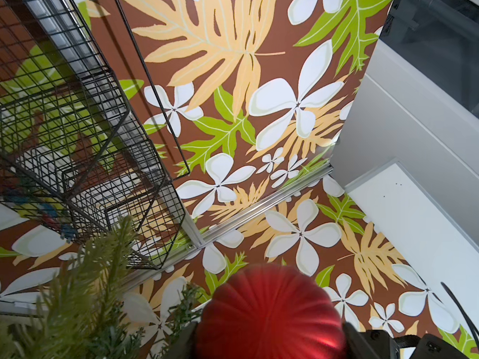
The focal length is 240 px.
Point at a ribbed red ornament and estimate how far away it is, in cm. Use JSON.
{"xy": [269, 338], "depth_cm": 6.9}
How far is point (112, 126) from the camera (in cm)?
33.0
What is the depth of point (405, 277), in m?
0.761
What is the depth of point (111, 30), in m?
0.278
